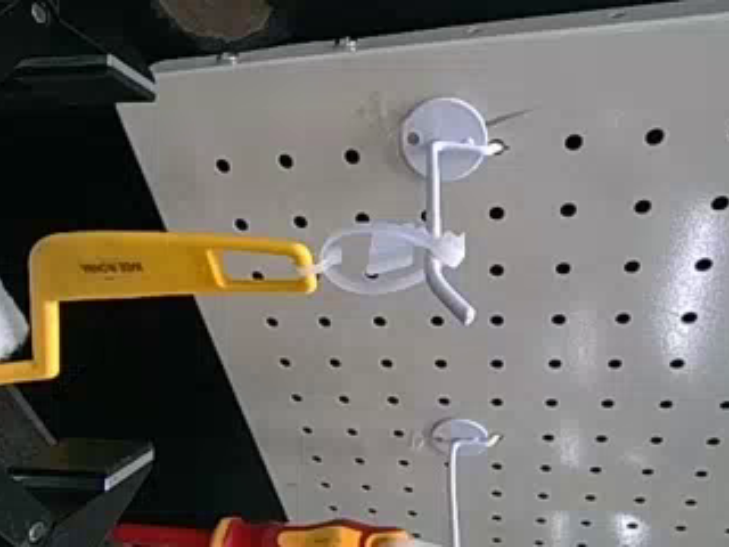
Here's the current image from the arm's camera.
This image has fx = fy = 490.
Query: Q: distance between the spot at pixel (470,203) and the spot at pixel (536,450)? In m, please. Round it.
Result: 0.17
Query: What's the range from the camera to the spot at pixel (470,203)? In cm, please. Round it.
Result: 21
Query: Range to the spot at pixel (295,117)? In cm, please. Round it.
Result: 20
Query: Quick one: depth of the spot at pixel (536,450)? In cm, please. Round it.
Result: 29
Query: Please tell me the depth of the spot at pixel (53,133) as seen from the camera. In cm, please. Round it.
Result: 28
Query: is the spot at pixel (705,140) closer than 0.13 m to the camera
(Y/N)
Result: N
